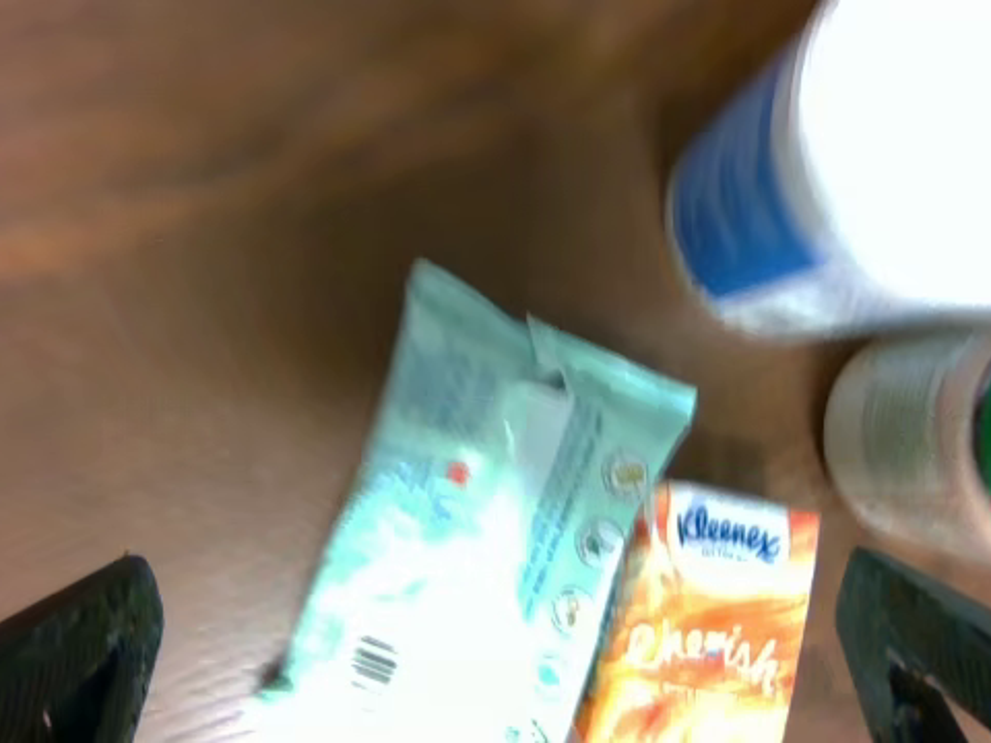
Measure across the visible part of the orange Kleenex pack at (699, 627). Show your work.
True size ≈ 5.3 cm
Endpoints: (610, 607), (799, 650)
Size in pixels = √((799 − 610)² + (650 − 607)²) = 194 px
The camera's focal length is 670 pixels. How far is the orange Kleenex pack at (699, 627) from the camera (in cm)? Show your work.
Depth = focal length × true size ÷ size in pixels = 670 × 5.3 ÷ 194 = 18.3 cm
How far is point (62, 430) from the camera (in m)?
0.183
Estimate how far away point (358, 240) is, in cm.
19.7
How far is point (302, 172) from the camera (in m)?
0.196
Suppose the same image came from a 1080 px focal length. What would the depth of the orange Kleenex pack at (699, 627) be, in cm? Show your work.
Depth = focal length × true size ÷ size in pixels = 1080 × 5.3 ÷ 194 = 29.5 cm
